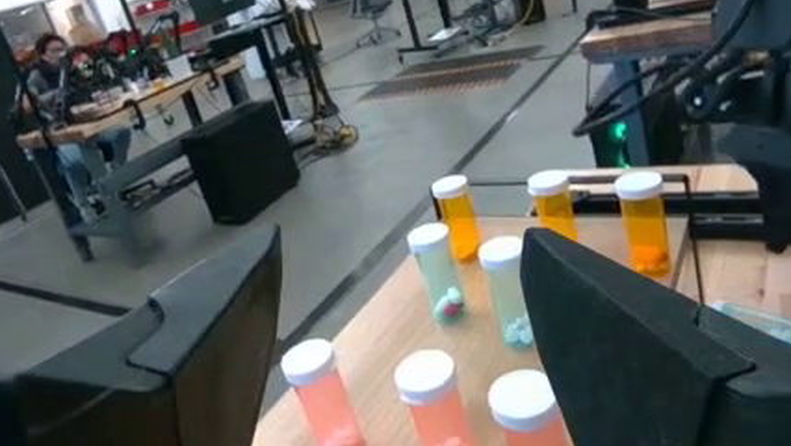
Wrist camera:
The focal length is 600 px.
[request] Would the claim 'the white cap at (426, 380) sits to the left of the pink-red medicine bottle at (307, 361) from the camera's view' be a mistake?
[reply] Yes.
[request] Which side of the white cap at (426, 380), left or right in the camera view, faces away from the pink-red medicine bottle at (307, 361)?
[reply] Right.
